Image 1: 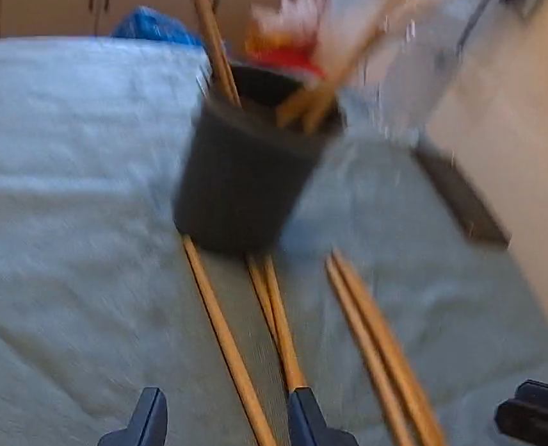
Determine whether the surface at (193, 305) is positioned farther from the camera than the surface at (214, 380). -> yes
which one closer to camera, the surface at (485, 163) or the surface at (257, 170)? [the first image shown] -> surface at (257, 170)
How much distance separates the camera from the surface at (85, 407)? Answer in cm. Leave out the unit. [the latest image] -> 14.6
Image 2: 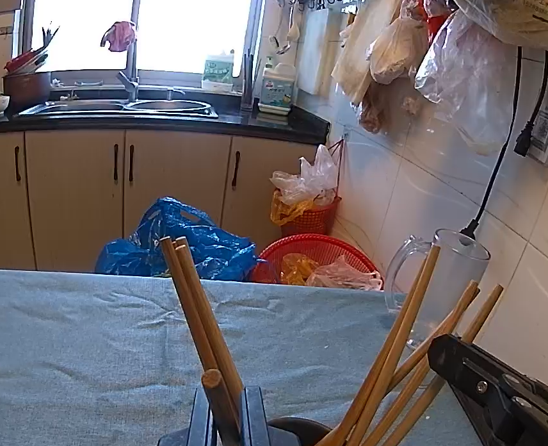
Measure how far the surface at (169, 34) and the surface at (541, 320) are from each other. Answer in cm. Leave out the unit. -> 184.7
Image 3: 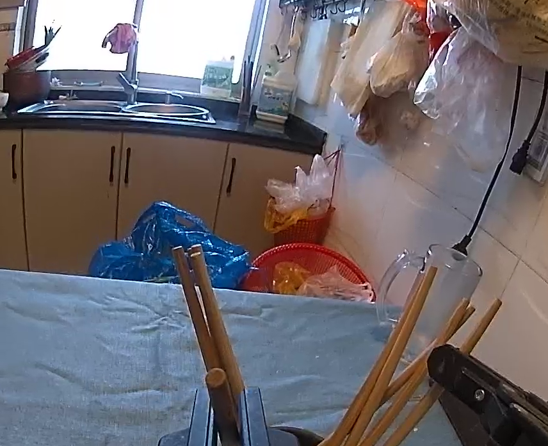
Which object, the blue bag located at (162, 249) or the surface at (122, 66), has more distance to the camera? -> surface at (122, 66)
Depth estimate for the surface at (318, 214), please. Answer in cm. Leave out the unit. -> 126.2
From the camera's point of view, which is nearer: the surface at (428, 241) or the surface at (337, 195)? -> surface at (428, 241)
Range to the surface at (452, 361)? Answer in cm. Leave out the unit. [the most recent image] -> 17.0
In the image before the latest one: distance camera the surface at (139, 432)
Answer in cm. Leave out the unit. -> 28.8
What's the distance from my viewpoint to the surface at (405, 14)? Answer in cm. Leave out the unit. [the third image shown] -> 79.3
